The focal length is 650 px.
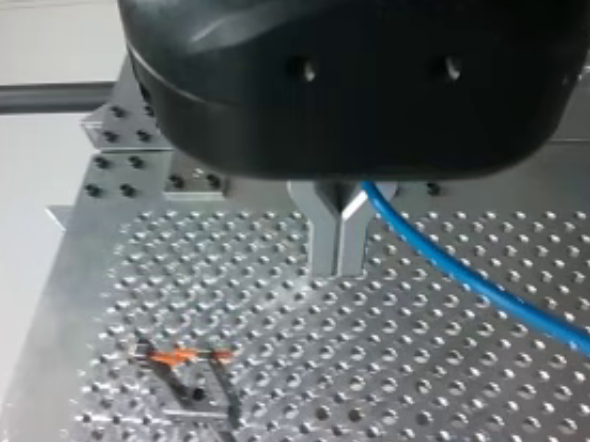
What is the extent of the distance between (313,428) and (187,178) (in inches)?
8.88

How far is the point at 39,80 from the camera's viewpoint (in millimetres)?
1699

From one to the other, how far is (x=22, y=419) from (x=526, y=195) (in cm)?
37.7

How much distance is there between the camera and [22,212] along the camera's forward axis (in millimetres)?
1476

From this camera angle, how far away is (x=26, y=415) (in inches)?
16.53

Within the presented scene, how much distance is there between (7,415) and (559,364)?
0.351 meters

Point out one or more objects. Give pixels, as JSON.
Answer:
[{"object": "orange clip", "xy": [187, 359]}, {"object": "cable", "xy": [524, 319]}]

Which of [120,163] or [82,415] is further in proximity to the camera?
[120,163]

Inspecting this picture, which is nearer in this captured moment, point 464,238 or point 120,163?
point 464,238

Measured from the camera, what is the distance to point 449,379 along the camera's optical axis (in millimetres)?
397

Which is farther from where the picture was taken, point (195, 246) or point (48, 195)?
point (48, 195)

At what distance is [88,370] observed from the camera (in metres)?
0.433

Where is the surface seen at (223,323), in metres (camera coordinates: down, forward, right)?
(0.070, 0.440, -0.049)

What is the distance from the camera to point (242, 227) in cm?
48.7

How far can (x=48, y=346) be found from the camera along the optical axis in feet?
1.471

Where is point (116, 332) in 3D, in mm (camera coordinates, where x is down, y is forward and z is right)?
(77, 450, -124)

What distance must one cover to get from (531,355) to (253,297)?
0.600 ft

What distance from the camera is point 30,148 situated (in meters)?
1.588
